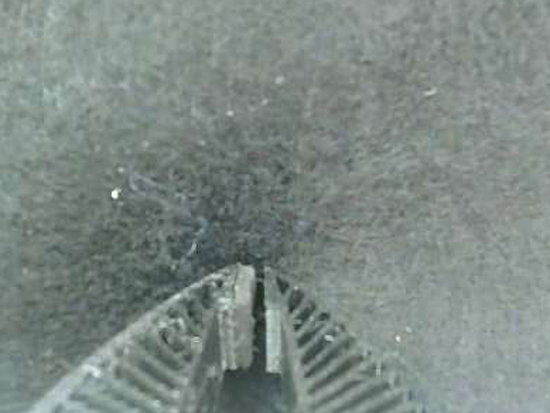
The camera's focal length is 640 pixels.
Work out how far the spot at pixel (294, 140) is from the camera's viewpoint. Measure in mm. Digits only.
148

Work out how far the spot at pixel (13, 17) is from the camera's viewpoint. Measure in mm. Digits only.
144

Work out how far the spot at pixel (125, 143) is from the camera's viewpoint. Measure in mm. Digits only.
143

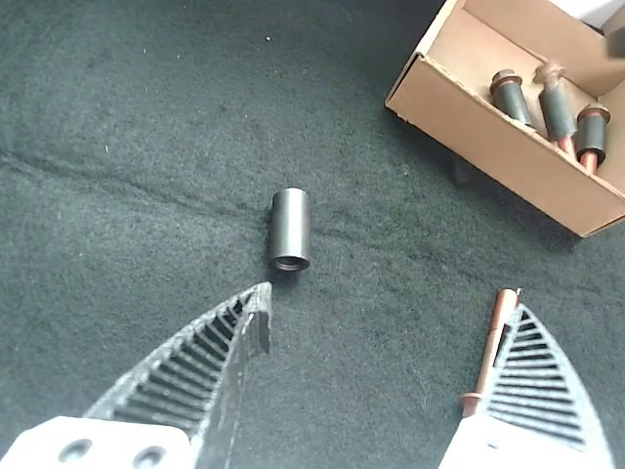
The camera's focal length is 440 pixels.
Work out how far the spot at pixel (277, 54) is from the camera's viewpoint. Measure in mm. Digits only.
265

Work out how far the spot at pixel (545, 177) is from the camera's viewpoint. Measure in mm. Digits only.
258

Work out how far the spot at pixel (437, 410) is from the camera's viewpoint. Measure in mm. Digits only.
196

